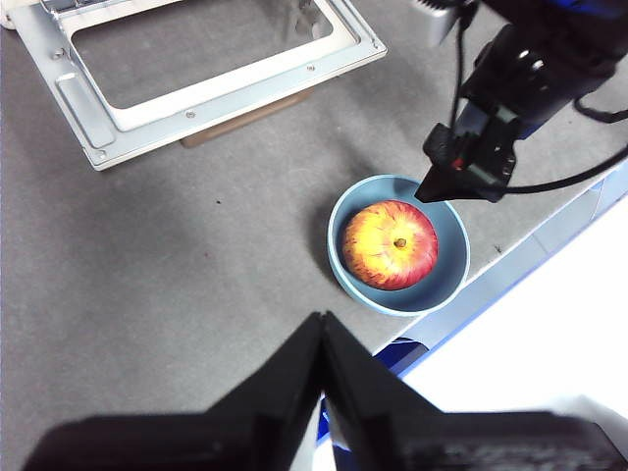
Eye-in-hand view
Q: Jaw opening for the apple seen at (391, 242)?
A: I'd put it at 7.7cm.
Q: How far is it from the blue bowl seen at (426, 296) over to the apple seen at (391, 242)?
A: Estimated: 5.9cm.
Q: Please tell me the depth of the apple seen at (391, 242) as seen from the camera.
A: I'd say 34.8cm.
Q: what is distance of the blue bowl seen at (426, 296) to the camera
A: 36.8cm.
